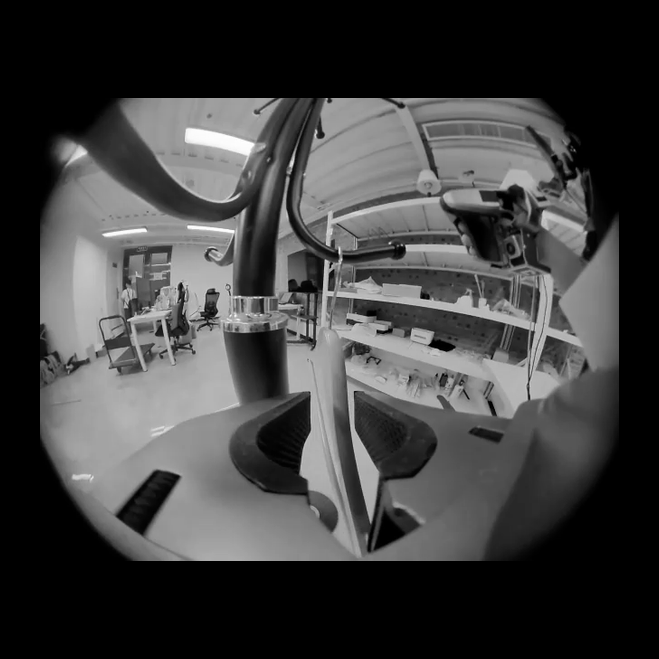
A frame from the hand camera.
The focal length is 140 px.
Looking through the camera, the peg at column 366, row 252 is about 0.1 meters away.
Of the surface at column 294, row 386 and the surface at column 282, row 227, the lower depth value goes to the surface at column 294, row 386.
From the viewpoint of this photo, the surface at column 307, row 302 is 2.3 meters away.
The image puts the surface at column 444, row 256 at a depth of 0.8 meters.
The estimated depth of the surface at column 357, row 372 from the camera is 1.4 meters.
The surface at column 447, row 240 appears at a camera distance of 1.1 meters.
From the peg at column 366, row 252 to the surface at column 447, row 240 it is 1.8 meters.
